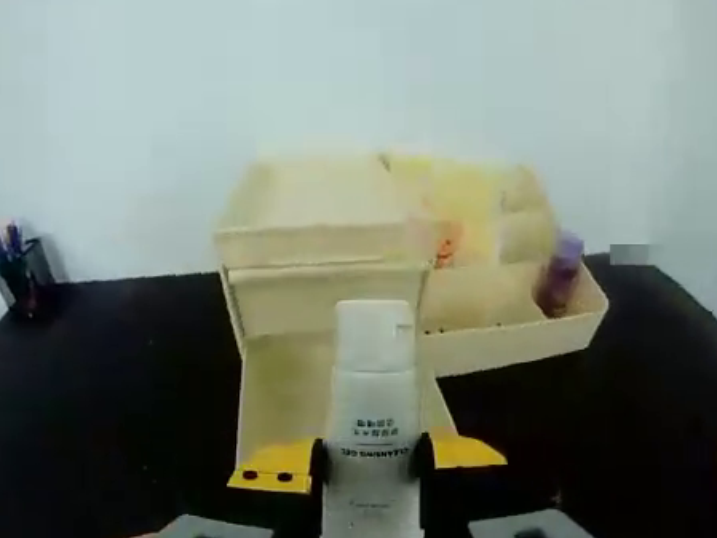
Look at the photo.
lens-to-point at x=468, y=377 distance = 28 cm
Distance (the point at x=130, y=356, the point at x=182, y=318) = 8 cm
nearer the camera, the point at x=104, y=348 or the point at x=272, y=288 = the point at x=272, y=288
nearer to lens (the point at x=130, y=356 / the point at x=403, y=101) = the point at x=130, y=356
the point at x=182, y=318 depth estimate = 34 cm
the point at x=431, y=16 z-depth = 30 cm
